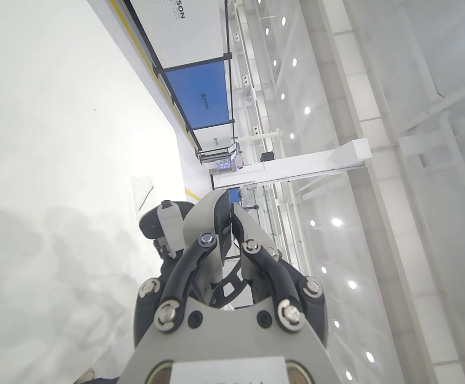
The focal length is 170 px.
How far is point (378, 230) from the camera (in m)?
2.50
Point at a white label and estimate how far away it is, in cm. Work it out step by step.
Pixel: (259, 370)
Endpoints: (172, 370), (286, 370)
Apparent span = 286 - 172 = 114 px
Actual span ≈ 3.3 cm
Depth = focal length · actual span / apparent span = 170 · 3.3 / 114 = 4.9 cm
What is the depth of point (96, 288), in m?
0.23
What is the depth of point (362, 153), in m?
2.20
